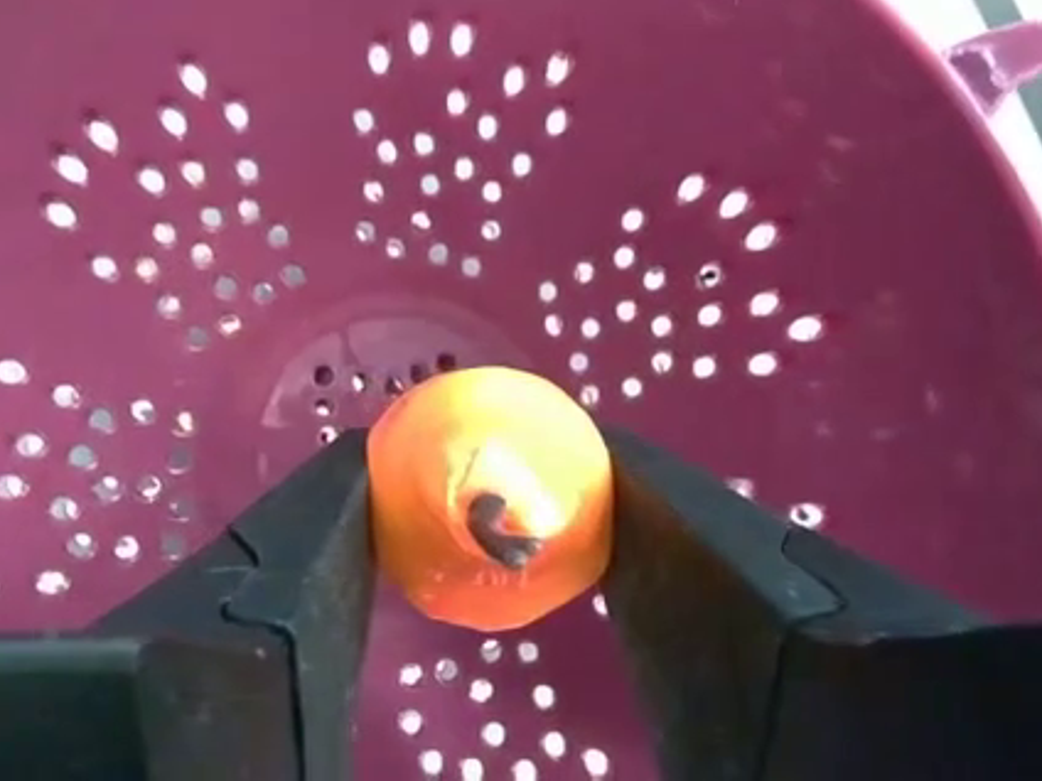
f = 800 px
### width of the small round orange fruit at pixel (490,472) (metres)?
roughly 0.026 metres

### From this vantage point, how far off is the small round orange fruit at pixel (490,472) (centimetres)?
roughly 8.3 centimetres

